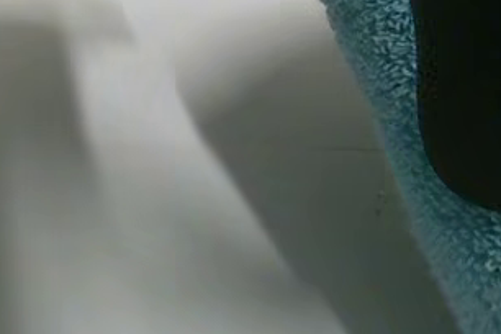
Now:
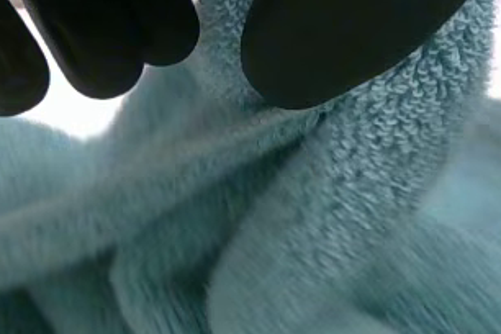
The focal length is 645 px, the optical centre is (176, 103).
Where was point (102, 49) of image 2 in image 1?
moved
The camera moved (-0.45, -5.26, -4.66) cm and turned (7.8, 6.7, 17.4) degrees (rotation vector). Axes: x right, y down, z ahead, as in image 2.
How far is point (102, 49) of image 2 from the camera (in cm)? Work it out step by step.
Same point in image 1: it moved, so can't triangulate
Depth by eye: about 12.9 cm
